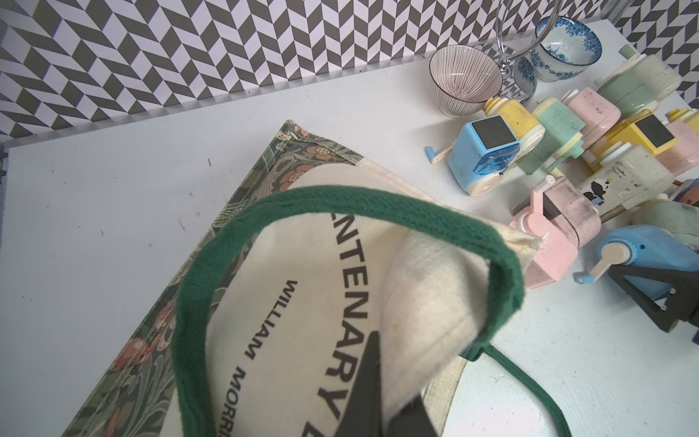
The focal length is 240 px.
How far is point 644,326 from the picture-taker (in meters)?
0.348

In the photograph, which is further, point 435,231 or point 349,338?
point 349,338

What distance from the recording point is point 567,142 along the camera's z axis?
340 mm

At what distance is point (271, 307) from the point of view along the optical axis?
0.414 ft

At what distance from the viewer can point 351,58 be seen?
1.516 feet

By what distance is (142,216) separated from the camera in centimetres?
33.1

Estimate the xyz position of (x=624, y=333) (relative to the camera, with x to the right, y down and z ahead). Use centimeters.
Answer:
(36.6, 13.6, 33.9)

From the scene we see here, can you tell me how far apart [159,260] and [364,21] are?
46.9 centimetres

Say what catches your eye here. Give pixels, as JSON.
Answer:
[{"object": "leafy base band", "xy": [243, 197]}, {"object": "green strap", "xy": [341, 201]}]

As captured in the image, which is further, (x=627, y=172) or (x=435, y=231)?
(x=627, y=172)

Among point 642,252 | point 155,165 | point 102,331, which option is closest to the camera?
point 102,331

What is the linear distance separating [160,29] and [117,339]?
375 mm

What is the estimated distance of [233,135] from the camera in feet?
1.330

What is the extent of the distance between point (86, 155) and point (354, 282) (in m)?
0.492

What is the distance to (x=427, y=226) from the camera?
7.9 cm

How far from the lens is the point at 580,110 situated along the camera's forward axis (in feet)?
1.179

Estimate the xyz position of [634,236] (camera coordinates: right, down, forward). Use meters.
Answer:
(0.353, 0.008, 0.317)

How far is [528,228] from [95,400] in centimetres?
49.3
